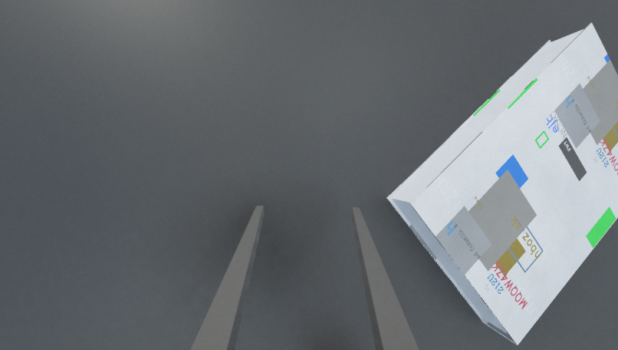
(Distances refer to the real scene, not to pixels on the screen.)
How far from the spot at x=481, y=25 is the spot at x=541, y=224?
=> 0.138m
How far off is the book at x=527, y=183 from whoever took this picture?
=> 0.153m
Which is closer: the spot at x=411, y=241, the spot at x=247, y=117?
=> the spot at x=247, y=117
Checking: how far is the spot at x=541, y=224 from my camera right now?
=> 0.157m
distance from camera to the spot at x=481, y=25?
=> 0.169m
